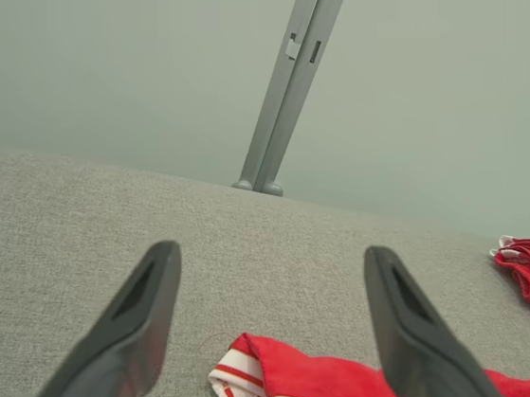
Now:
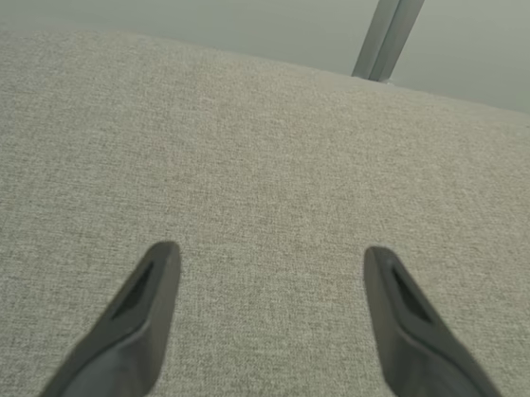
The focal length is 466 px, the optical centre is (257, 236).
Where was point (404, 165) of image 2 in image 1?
[253, 269]
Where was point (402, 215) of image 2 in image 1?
[245, 315]
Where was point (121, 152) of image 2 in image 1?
out of view
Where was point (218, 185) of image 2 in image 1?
[74, 294]
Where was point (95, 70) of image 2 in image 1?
out of view
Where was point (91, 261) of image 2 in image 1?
out of view
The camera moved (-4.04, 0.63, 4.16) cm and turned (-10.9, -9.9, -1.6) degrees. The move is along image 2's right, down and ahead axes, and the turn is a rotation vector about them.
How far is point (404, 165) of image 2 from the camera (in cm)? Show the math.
Match in image 1: (253, 269)
Lens distortion: small
Corrected for the turn = (253, 269) rotated by (10.9, 9.9, 1.6) degrees = (335, 181)
Parallax in x = 335 - 404 = -69 px
Pixels from centre = 335 - 257 = 78 px
Depth = (focal length × move right - pixels from centre × move ahead) / parallax = (466 × (-4.04) - 78 × 4.16) / (-69) = (-1882.64 - 324.48) / (-69) = -2207.12 / (-69) = 32.0 cm
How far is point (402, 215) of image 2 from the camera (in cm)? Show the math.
Match in image 1: (245, 315)
Lens distortion: small
Corrected for the turn = (245, 315) rotated by (10.9, 9.9, 1.6) degrees = (325, 227)
Parallax in x = 325 - 402 = -77 px
Pixels from centre = 325 - 257 = 68 px
Depth = (focal length × move right - pixels from centre × move ahead) / parallax = (466 × (-4.04) - 68 × 4.16) / (-77) = (-1882.64 - 282.88) / (-77) = -2165.52 / (-77) = 28.1 cm
